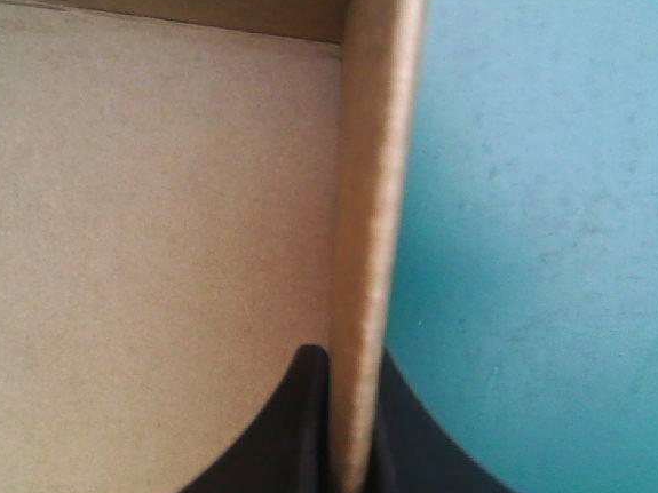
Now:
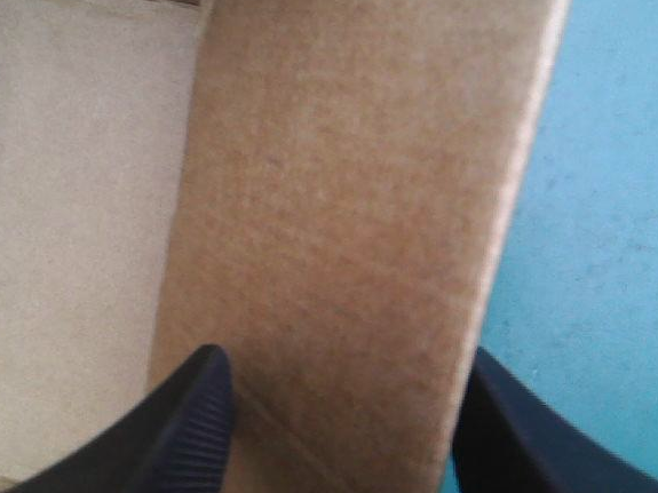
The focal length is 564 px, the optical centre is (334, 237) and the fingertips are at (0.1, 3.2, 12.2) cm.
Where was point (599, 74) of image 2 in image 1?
[531, 52]
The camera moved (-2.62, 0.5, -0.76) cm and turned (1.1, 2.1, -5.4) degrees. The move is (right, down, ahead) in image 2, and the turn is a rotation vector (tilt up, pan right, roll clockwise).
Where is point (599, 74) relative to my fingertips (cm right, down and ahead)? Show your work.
In image 1: (531, 52)
Lens distortion: small
Corrected for the turn = (531, 52) rotated by (-1.1, -2.1, 5.4) degrees = (523, 84)
Shift in x = 523 − 599 = -76 px
Pixels from centre = 523 − 334 = 189 px
Depth = (focal length × move right − pixels from centre × move ahead) ÷ shift = (564 × (-2.62) − 189 × (-0.76)) ÷ (-76) = (-1477.68 − (-143.64)) ÷ (-76) = -1334.04 ÷ (-76) = 17.6 cm
Right of the camera = (x − centre x) × depth ÷ focal length = (599 − 334) × 17.6 ÷ 564 = 8.3 cm
Down from the camera = (y − centre y) × depth ÷ focal length = (74 − 237) × 17.6 ÷ 564 = -5.1 cm
Offset = (right, down, depth) − fingertips = (8.3, -5.1, 17.6) − (0.1, 3.2, 12.2) = (8.2, -8.3, 5.4) cm
Is that point where the fingertips would close? no
